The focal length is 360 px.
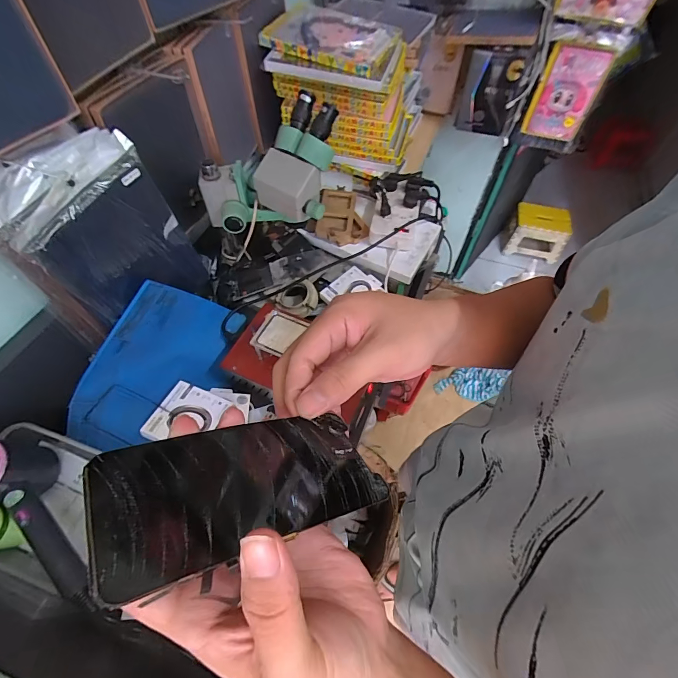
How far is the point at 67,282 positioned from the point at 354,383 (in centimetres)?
47.8

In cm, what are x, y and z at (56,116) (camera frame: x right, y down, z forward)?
(-36.8, -29.0, 47.4)

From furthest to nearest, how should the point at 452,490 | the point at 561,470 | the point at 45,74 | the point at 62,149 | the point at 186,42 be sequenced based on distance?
the point at 186,42 > the point at 62,149 > the point at 45,74 > the point at 452,490 > the point at 561,470

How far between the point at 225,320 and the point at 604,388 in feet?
2.211

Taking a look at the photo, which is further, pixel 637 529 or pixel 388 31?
pixel 388 31

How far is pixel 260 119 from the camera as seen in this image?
92.5cm

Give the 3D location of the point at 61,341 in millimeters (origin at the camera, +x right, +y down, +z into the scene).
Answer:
(-453, 4, 594)

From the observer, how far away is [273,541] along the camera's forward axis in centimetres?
14.4

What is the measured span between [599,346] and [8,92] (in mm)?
685

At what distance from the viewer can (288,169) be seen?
27.43 inches

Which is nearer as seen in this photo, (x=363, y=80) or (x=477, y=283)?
(x=363, y=80)

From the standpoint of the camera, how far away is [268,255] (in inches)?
33.66

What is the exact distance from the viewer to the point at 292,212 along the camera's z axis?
0.735m

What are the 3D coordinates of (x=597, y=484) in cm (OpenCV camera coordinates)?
(14.3, 8.1, 20.1)

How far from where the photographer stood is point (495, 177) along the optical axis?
145.4 centimetres

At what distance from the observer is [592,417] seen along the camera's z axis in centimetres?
20.8

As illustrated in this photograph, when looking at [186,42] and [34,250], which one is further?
[186,42]

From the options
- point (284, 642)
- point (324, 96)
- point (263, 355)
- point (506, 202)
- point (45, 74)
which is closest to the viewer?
point (284, 642)

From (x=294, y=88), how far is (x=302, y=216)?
1.279ft

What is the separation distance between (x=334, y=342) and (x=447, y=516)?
0.215 metres

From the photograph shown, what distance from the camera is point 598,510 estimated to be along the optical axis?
0.635 feet

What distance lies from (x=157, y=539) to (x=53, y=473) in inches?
21.05

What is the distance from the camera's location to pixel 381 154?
90.9 centimetres
